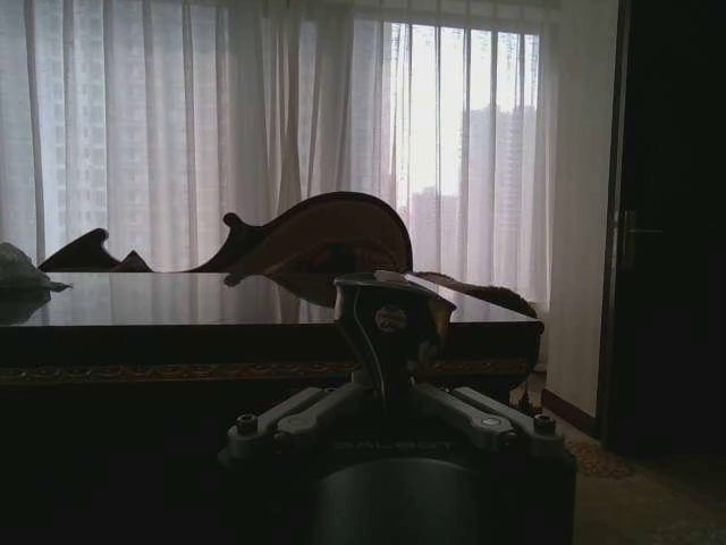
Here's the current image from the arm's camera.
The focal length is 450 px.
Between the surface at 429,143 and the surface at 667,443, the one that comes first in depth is the surface at 667,443.
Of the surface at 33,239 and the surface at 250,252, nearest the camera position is the surface at 250,252.
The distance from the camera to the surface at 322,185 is 257 cm.
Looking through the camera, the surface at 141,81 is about 238 cm away.
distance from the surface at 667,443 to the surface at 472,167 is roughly 170 cm
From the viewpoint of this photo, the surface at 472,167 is 268 cm away.
